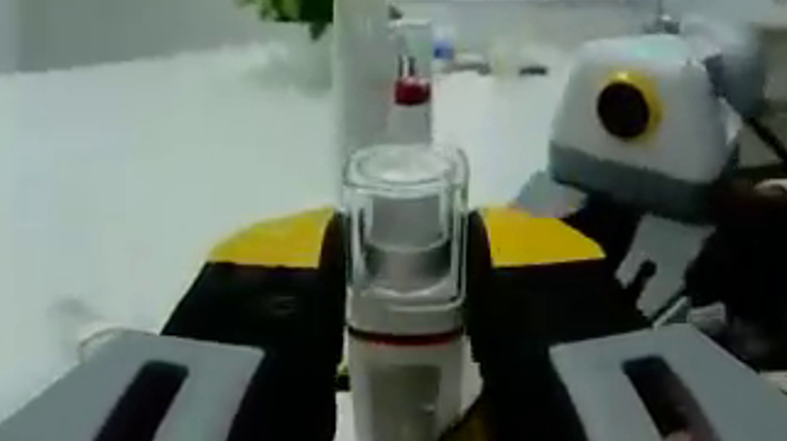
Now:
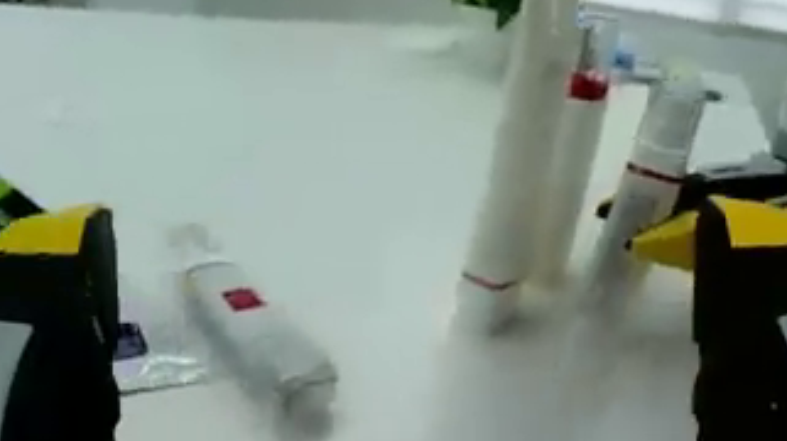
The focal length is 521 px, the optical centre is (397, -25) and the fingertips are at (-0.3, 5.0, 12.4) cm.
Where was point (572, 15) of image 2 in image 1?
[386, 31]
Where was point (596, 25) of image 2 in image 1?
[409, 34]
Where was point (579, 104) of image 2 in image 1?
[406, 109]
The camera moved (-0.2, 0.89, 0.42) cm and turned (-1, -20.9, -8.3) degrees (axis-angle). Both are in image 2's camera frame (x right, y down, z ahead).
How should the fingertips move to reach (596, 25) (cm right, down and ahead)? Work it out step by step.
Same point in image 1: (409, 34)
Lens distortion: too large to triangulate
Depth: about 27.9 cm
Right of the camera: about 11.3 cm
Down from the camera: about 2.8 cm
From the fingertips = (right, down, depth) - fingertips = (11.3, 2.8, 27.9) - (-0.3, 5.0, 12.4) = (11.6, -2.2, 15.5) cm
Between the fingers? no
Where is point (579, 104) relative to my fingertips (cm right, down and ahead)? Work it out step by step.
Same point in image 1: (406, 109)
Lens distortion: too large to triangulate
Depth: about 27.4 cm
Right of the camera: about 10.2 cm
Down from the camera: about 7.2 cm
From the fingertips = (right, down, depth) - fingertips = (10.2, 7.2, 27.4) - (-0.3, 5.0, 12.4) = (10.5, 2.2, 15.0) cm
Between the fingers? no
